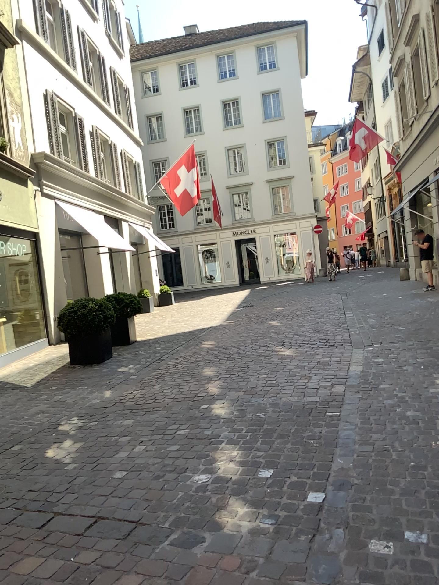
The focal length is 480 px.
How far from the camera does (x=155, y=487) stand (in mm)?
2883

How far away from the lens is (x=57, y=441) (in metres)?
3.98

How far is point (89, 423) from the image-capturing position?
4.38m

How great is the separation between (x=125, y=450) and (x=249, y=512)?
137 centimetres

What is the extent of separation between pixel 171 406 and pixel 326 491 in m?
2.17

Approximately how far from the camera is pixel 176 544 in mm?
2277

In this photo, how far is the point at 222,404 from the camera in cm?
441

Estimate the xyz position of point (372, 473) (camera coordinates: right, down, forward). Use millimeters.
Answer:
(873, 1045, 2770)

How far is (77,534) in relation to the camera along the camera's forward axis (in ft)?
8.06

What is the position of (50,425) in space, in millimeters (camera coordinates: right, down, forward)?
(-1573, 1243, 4473)

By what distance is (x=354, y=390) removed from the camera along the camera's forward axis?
437 cm

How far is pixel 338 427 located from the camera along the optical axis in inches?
139

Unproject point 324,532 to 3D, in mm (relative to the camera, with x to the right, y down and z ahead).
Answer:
(483, 1119, 2238)

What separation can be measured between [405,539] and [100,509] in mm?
1585

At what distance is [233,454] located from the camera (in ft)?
10.6
